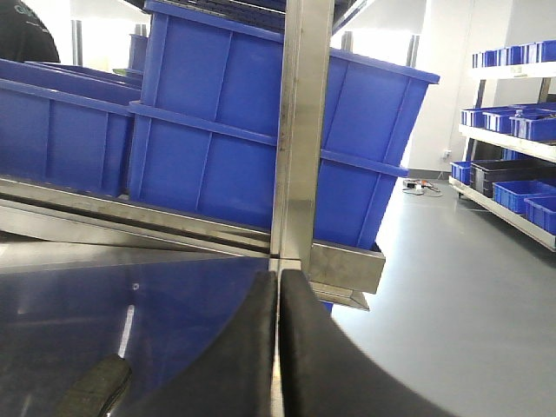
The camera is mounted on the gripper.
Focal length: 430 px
How much farther the surface at (223, 321) is than the surface at (267, 307) from the camera: 15.3 inches.
How much farther the surface at (501, 400) is than the surface at (151, 59) from the camera: 42.6 inches.
How much farther the surface at (148, 255) is than the surface at (119, 307) from the camera: 5.8 inches.
The surface at (82, 114) lies at roughly 29.6 inches from the camera.
